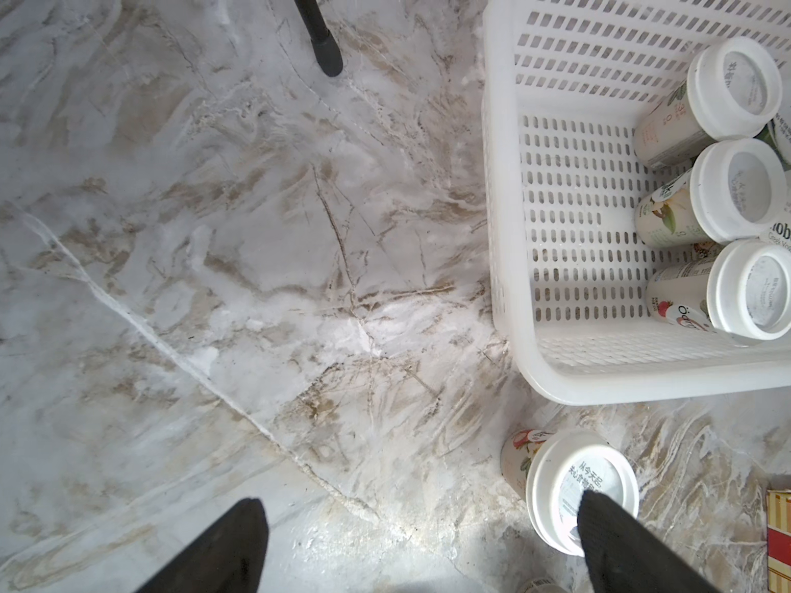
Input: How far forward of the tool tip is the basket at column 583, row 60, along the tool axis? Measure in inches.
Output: 10.0 in
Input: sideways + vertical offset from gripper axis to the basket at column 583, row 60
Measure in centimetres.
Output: 12.2 cm to the right, 13.3 cm up
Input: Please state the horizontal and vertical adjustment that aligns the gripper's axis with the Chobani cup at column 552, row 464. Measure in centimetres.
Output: 7.8 cm to the right, 8.0 cm down
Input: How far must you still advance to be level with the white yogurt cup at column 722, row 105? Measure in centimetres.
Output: 21.1 cm
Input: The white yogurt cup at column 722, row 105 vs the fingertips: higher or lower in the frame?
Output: Higher
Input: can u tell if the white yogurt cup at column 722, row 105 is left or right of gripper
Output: Right
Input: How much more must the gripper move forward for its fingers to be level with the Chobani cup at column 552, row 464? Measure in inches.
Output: 3.3 in
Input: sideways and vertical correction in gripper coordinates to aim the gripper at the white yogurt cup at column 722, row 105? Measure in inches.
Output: 8.1 in to the right, 4.1 in up
